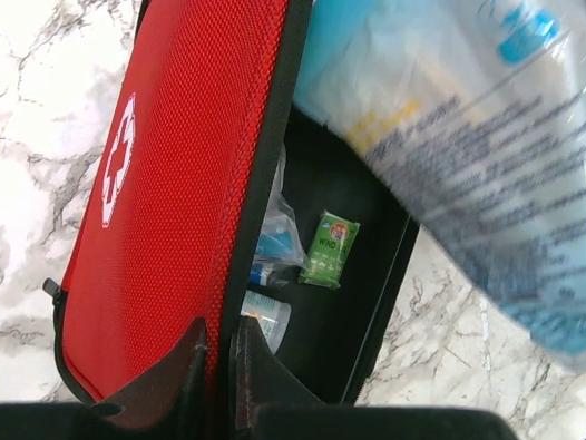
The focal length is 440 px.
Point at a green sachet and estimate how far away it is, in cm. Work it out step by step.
Pixel: (335, 234)
Edge pixels: (318, 284), (341, 218)
Apparent span = √((341 - 318)² + (284 - 218)²) = 70 px
Real span ≈ 6.0 cm
Distance from the camera = focal length × real span / apparent span = 440 × 6.0 / 70 = 37.7 cm
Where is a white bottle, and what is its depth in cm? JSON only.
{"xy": [271, 312], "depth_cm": 34.8}
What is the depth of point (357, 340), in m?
0.333
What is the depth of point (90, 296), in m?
0.214
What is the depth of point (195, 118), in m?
0.146
